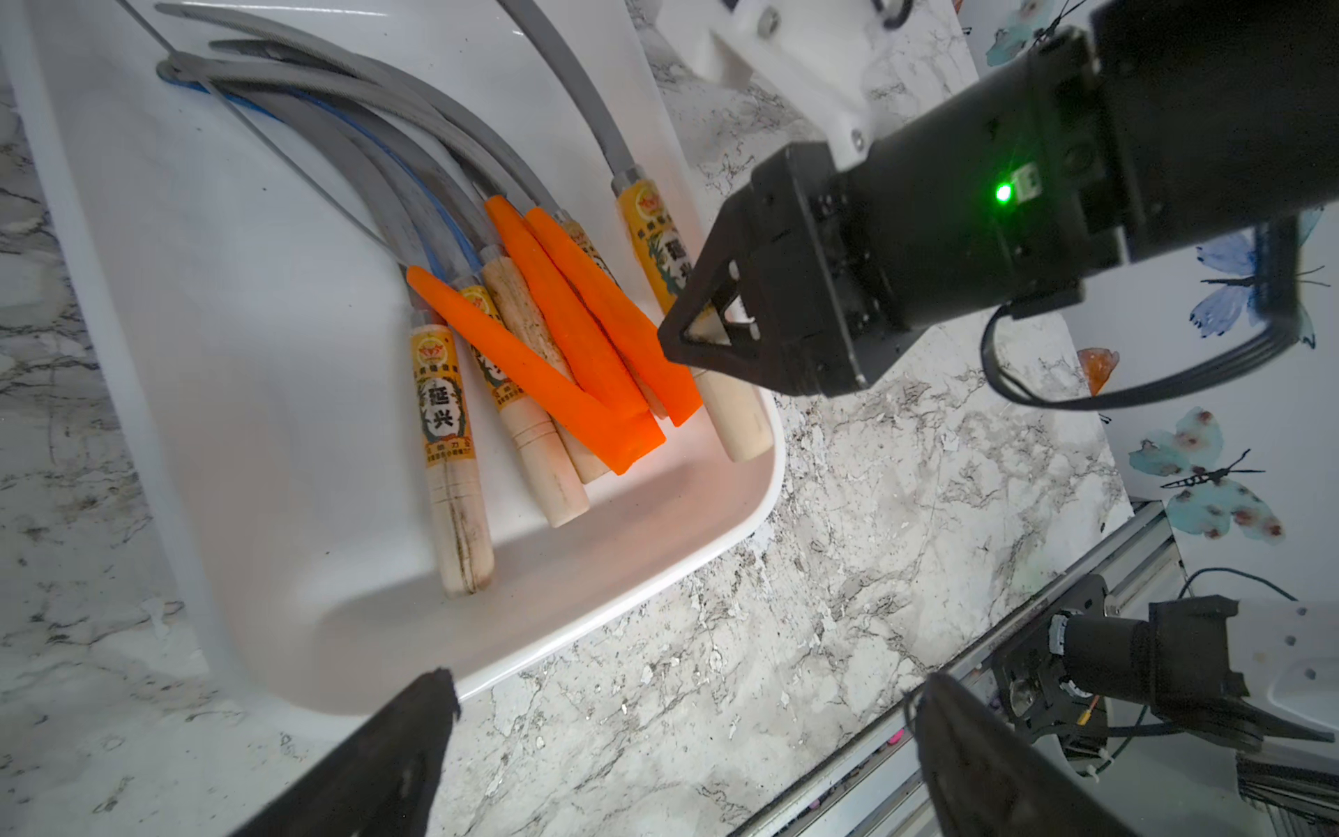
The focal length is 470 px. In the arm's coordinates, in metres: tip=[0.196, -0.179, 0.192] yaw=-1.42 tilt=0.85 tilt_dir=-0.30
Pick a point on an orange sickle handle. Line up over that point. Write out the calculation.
Orange sickle handle: pixel (630, 326)
Where the gripper would land: (553, 628)
Gap right in the picture ≈ 0.041 m
Gap up in the picture ≈ 0.149 m
Picture right, in the arm's axes = (cos(yaw), sin(yaw)) = (cos(-1.42), sin(-1.42)) = (0.150, -0.989)
Picture up, in the arm's axes = (-sin(yaw), cos(yaw)) = (0.989, 0.150)
Move = gap right × picture right + gap up × picture up = 0.041 × (0.150, -0.989) + 0.149 × (0.989, 0.150) = (0.154, -0.018) m
New position = tip + move = (0.196, -0.179) + (0.154, -0.018) = (0.350, -0.197) m
Length of the move = √(0.154² + (-0.018)²) = 0.155 m
Lined up to begin with (within 0.02 m)? 0.155 ≥ 0.02, so no
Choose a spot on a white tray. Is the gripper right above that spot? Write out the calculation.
White tray: pixel (248, 309)
Where the gripper would land: (553, 628)
Gap right in the picture ≈ -0.140 m
Gap up in the picture ≈ 0.135 m
Picture right, in the arm's axes = (cos(yaw), sin(yaw)) = (cos(-1.42), sin(-1.42)) = (0.150, -0.989)
Picture up, in the arm's axes = (-sin(yaw), cos(yaw)) = (0.989, 0.150)
Move = gap right × picture right + gap up × picture up = -0.140 × (0.150, -0.989) + 0.135 × (0.989, 0.150) = (0.113, 0.159) m
New position = tip + move = (0.196, -0.179) + (0.113, 0.159) = (0.309, -0.020) m
Length of the move = √(0.113² + 0.159²) = 0.195 m
Lined up (within 0.02 m)? 0.195 ≥ 0.02, so no
